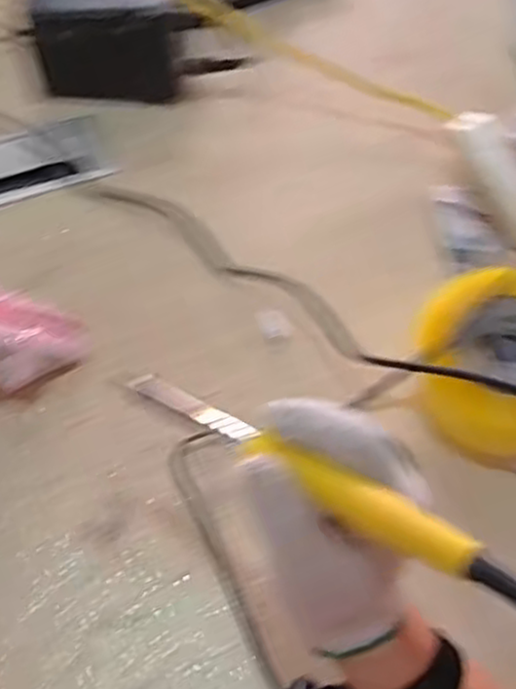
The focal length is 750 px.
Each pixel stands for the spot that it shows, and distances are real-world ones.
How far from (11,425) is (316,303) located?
235 mm

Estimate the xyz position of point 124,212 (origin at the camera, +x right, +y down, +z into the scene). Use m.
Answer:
(-0.113, -0.111, 0.645)

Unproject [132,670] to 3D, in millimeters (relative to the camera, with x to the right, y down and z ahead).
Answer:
(-74, 193, 429)

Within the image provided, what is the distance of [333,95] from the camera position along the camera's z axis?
69.9 cm

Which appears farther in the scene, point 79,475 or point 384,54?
point 384,54

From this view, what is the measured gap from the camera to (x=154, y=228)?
2.119 feet

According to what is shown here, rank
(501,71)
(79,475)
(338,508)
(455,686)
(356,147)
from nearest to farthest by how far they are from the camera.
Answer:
(338,508) < (455,686) < (79,475) < (356,147) < (501,71)

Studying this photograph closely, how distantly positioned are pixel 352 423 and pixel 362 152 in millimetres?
399

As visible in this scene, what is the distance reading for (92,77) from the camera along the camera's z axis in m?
0.694

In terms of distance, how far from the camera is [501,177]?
1.980 ft

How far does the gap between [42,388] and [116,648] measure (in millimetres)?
192

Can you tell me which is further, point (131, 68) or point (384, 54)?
point (384, 54)

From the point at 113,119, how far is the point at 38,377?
0.885ft

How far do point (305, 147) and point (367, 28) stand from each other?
0.793 feet

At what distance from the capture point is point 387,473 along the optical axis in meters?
0.323

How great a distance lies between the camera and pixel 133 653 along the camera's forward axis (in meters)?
0.435

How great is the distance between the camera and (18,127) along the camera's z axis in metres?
0.683

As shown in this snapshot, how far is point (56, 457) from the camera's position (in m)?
0.509

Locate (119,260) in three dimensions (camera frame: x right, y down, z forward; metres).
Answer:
(-0.117, -0.070, 0.638)

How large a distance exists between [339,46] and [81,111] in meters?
0.309

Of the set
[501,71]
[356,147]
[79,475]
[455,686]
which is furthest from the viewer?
[501,71]

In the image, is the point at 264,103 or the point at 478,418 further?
the point at 264,103

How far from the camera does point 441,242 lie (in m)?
0.627
